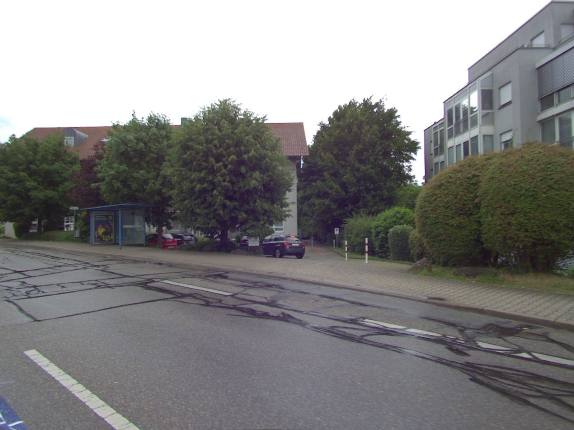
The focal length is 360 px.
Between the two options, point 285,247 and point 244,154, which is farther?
point 285,247

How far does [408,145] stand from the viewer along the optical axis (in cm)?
3028

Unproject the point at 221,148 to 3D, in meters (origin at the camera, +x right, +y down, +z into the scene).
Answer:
(-2.93, -2.90, 15.95)

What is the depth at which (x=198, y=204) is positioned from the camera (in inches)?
638

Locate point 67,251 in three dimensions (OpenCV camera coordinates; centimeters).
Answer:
(-1422, 230, 2253)

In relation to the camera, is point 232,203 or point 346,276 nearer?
point 346,276

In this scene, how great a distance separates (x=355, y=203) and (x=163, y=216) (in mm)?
17464

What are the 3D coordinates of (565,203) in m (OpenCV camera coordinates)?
(5.91, -0.24, 7.90)

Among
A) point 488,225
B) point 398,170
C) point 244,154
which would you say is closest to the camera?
point 488,225

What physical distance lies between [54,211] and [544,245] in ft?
107

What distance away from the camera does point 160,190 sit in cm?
2037

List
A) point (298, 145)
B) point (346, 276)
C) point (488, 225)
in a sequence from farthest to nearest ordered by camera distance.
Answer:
point (298, 145)
point (346, 276)
point (488, 225)

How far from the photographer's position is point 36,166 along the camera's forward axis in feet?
91.9

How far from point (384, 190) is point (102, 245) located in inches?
867

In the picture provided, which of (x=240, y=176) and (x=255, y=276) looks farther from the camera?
(x=240, y=176)

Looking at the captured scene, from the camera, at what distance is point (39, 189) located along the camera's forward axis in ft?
93.8

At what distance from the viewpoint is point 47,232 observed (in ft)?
102

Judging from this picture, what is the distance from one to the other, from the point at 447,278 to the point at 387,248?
11.9 metres

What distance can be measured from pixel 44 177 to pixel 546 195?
3257 cm

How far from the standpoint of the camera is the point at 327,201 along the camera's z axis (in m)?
32.1

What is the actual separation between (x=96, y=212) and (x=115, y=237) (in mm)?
2531

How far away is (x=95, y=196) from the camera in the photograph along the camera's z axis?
23.3 metres

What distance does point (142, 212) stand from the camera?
22.1 meters
